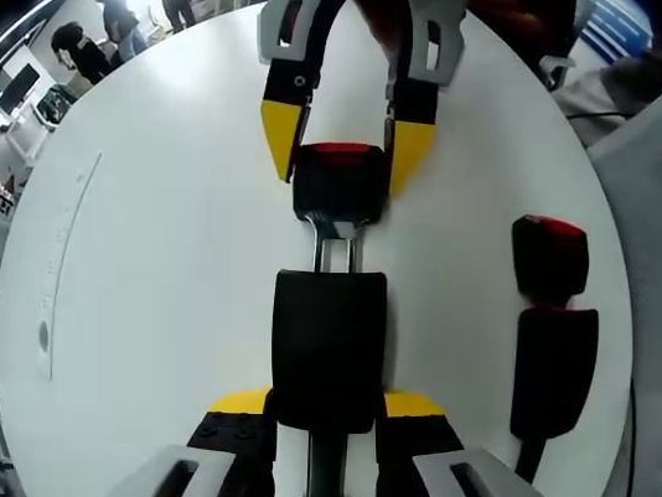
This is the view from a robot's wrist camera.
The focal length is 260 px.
- Please tell me the depth of the spot at (127,368) as seen from the camera. Round it. Reply in plain English.
- It's about 13 centimetres away.
- The spot at (324,239): less than 30 centimetres from camera? Reply YES or NO.
- YES.
- Is the spot at (207,154) nearer than 8.6 centimetres to the camera or not? Reply YES or NO.
- NO.
- For this photo, is the spot at (357,119) or the spot at (251,56) closer to the camera? Reply in plain English.
- Pretty sure it's the spot at (357,119).
- Can you estimate how far the spot at (127,368) is from the spot at (251,56)? Round it. Reply in plain English.
- Looks like 33 centimetres.
